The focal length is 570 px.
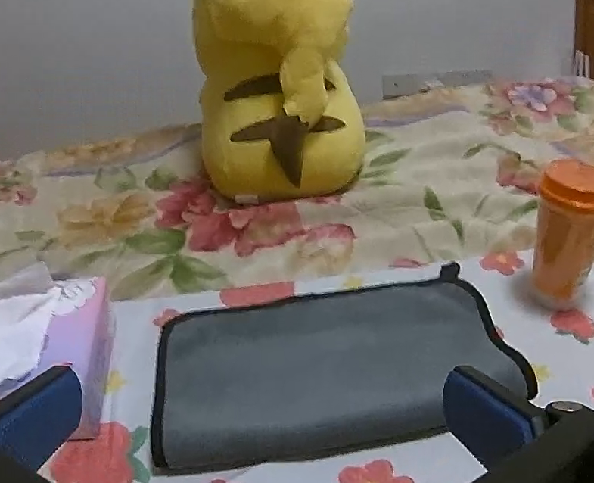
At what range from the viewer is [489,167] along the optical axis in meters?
0.853

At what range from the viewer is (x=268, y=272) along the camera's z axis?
65.5cm

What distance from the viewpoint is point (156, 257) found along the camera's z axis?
0.692 metres

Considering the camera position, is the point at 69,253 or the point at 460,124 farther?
the point at 460,124

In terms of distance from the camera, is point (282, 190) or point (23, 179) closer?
point (282, 190)

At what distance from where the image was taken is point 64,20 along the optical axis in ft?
5.028

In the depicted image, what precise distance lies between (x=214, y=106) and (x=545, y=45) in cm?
158.9

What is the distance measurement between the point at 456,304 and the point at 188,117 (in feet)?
4.606

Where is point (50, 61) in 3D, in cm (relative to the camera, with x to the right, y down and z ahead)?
(-76.7, -56.6, 158.5)

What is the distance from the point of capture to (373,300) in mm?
550

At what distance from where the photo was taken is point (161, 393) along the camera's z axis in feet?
1.447

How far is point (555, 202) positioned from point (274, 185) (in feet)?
1.285

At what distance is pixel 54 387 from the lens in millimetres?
122

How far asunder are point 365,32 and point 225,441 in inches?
63.51

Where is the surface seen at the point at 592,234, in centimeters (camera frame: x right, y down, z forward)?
(27.7, -0.7, 47.7)

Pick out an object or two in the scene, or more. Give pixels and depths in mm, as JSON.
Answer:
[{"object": "orange lidded cup", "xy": [568, 240], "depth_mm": 487}, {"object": "white flower-printed sheet", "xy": [421, 482], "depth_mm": 374}, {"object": "tissue box", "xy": [50, 346], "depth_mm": 422}, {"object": "towel", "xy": [322, 376], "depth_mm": 453}, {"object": "yellow plush toy", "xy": [281, 73], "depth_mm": 701}]

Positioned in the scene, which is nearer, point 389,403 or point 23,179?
point 389,403

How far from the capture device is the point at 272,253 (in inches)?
27.15
